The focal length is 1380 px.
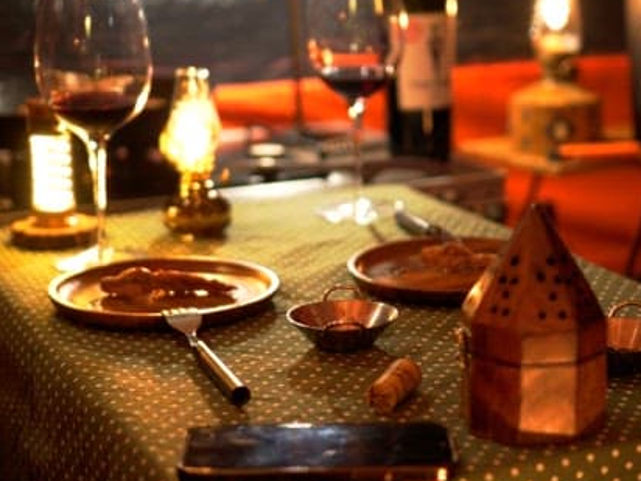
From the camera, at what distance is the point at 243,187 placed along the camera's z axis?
222 cm

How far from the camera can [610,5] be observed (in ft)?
16.9

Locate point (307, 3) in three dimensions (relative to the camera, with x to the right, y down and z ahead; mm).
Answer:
(-17, -307, 1794)

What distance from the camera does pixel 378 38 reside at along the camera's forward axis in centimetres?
174

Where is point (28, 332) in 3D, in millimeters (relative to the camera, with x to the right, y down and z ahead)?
(-285, 90, 1364)

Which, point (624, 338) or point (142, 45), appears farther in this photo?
point (142, 45)

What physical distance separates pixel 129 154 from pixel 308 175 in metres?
0.31

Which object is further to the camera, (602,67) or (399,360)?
(602,67)

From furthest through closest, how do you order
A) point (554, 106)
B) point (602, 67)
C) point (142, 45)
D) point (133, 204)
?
point (602, 67), point (554, 106), point (133, 204), point (142, 45)

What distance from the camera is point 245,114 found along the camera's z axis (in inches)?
164

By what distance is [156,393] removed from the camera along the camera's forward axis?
3.74 ft

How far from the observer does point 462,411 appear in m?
1.07

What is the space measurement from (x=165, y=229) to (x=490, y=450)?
2.95 ft

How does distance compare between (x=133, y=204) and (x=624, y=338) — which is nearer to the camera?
(x=624, y=338)

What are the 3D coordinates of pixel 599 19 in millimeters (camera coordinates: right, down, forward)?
(1048, -829, 5149)

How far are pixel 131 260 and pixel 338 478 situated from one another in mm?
657

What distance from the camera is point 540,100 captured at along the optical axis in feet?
10.8

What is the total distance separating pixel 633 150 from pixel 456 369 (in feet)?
7.09

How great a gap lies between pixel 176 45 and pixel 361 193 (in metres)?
2.29

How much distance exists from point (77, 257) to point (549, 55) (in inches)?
82.4

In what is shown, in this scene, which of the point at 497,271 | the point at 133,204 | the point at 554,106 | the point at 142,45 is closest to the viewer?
the point at 497,271

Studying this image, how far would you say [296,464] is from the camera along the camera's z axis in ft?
3.08

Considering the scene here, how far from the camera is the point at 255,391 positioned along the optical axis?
3.76 feet
